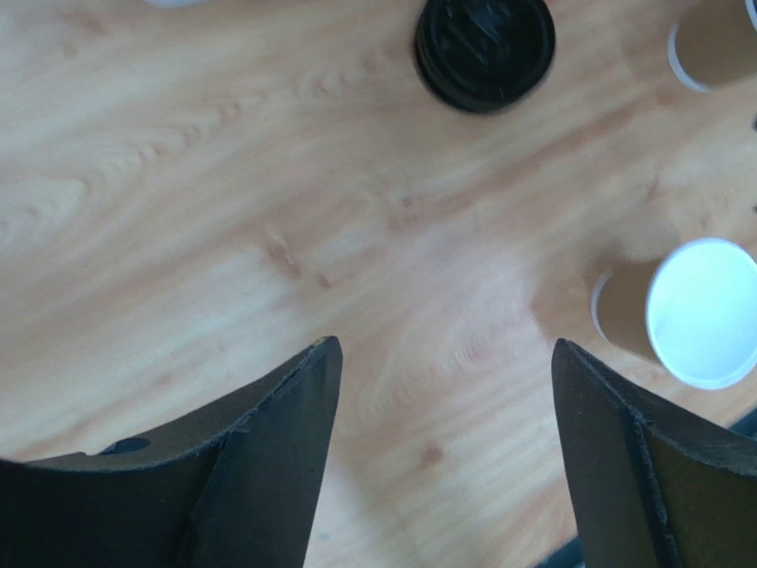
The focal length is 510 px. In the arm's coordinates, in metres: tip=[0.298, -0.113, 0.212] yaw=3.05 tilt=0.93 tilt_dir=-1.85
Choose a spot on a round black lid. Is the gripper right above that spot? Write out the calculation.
Round black lid: pixel (484, 47)
Spot straight below the gripper: (376, 324)
Offset right in the picture ~ 0.065 m
Offset up in the picture ~ 0.183 m
Picture right, in the arm's axes = (cos(yaw), sin(yaw)) = (cos(3.05), sin(3.05)) = (-0.996, 0.091)
Picture up, in the arm's axes = (-sin(yaw), cos(yaw)) = (-0.091, -0.996)
Move = offset right * picture right + offset up * picture up = 0.065 * (-0.996, 0.091) + 0.183 * (-0.091, -0.996) = (-0.081, -0.176) m
New position = tip + move = (0.298, -0.113) + (-0.081, -0.176) = (0.217, -0.289) m
Length of the move = sqrt((-0.081)**2 + (-0.176)**2) = 0.194 m
Lined up (within 0.02 m)? 0.194 >= 0.02, so no
